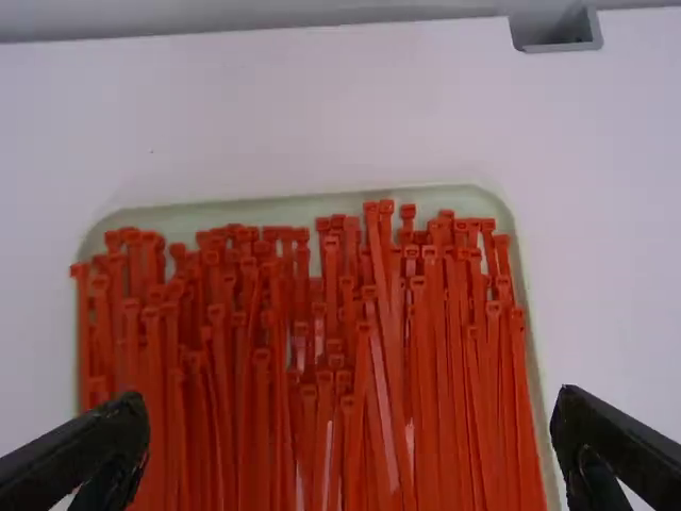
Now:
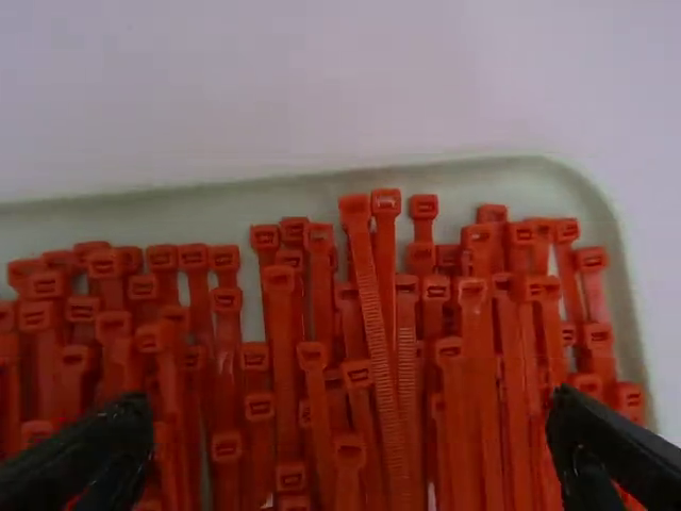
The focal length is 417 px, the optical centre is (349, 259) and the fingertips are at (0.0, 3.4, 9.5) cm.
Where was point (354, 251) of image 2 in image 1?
[370, 231]
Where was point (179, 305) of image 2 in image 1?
[277, 257]
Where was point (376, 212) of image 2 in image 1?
[381, 211]
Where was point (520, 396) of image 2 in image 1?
[457, 311]
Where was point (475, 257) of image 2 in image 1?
[433, 236]
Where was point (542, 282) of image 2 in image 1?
[470, 250]
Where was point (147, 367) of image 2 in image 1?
[263, 286]
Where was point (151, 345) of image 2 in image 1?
[268, 272]
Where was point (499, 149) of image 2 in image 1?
[449, 179]
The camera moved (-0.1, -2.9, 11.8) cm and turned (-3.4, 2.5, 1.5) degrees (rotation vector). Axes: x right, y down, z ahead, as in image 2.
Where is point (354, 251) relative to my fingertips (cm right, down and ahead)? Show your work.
Same point in image 1: (370, 231)
Lens distortion: small
Without the rotation = (370, 231) rotated by (3.4, -2.5, -1.5) degrees = (351, 206)
Parallax in y = 206 - 251 = -45 px
Pixels from centre = 206 - 259 = -53 px
Depth = (focal length * move down - pixels from centre * move ahead) / parallax = (417 * (-2.9) - (-53) * 11.8) / (-45) = (-1209.3 - (-625.4)) / (-45) = -583.9 / (-45) = 13.0 cm
Right of the camera = (x - centre x) * depth / focal length = (354 - 349) * 13.0 / 417 = 0.2 cm
Down from the camera = (y - centre y) * depth / focal length = (251 - 259) * 13.0 / 417 = -0.2 cm
Offset = (right, down, depth) - fingertips = (0.2, -0.2, 13.0) - (0.0, 3.4, 9.5) = (0.2, -3.6, 3.5) cm
Would closing now pinch that exact spot? no
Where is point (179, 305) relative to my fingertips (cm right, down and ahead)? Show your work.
Same point in image 1: (277, 257)
Lens distortion: small
Without the rotation = (277, 257) rotated by (3.4, -2.5, -1.5) degrees = (258, 234)
Parallax in x = 258 - 179 = 79 px
Pixels from centre = 258 - 349 = -91 px
Depth = (focal length * move right - pixels from centre * move ahead) / parallax = (417 * (-0.1) - (-91) * 11.8) / 79 = (-41.7 - (-1073.8)) / 79 = 1032.1 / 79 = 13.1 cm
Right of the camera = (x - centre x) * depth / focal length = (179 - 349) * 13.1 / 417 = -5.3 cm
Down from the camera = (y - centre y) * depth / focal length = (305 - 259) * 13.1 / 417 = 1.4 cm
Offset = (right, down, depth) - fingertips = (-5.3, 1.4, 13.1) - (0.0, 3.4, 9.5) = (-5.3, -2.0, 3.6) cm
Would closing now pinch that exact spot? no
